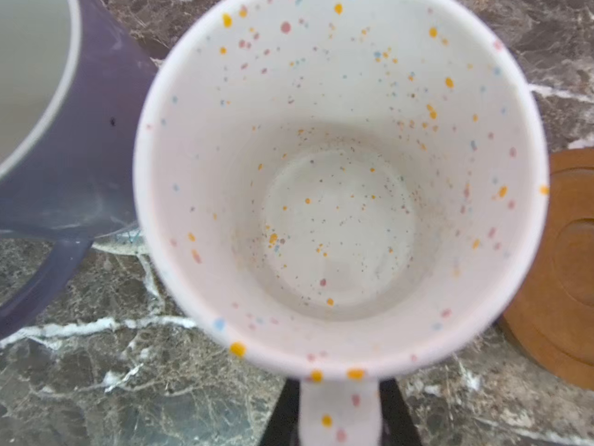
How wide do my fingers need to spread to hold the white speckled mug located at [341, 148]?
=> around 8.6 cm
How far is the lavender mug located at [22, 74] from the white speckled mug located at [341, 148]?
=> around 14.5 cm
